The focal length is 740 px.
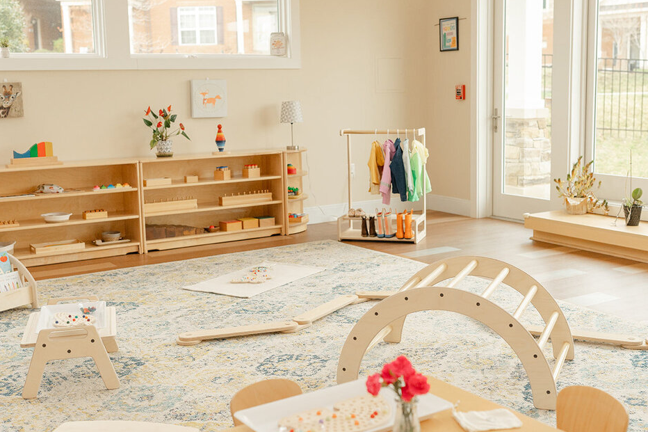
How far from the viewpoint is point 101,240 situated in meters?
6.11

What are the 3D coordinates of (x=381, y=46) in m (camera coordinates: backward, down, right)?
(-7.53, -1.72, 0.58)

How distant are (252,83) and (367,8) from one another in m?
1.51

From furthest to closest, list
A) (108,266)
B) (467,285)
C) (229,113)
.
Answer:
(229,113), (108,266), (467,285)

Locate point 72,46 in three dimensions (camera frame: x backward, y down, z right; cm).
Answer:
(-612, -139, -207)

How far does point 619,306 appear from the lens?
4.31 metres

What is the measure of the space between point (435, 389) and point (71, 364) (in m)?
2.18

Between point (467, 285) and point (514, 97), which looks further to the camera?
point (514, 97)

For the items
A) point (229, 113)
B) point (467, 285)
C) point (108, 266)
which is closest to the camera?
point (467, 285)

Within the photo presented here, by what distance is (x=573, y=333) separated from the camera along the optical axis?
373 centimetres

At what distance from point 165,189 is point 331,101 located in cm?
189

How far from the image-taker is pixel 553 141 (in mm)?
6614

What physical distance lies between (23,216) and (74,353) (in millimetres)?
3043

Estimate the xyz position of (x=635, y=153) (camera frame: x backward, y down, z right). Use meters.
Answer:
(-6.13, -0.52, 2.59)

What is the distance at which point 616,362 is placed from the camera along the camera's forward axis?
344 centimetres

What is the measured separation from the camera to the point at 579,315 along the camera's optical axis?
414 cm

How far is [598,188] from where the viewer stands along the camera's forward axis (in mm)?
6438

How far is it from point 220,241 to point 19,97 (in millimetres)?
1978

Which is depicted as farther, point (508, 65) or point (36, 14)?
point (508, 65)

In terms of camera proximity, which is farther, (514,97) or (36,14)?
(514,97)

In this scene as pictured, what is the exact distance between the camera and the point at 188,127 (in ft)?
21.5

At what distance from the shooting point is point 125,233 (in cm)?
625

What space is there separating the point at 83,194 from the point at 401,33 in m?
3.67
